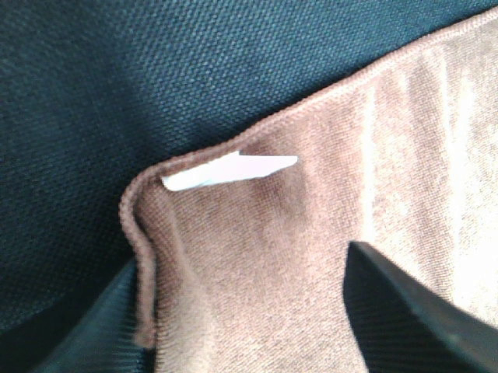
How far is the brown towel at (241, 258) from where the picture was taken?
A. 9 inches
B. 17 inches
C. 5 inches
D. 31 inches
C.

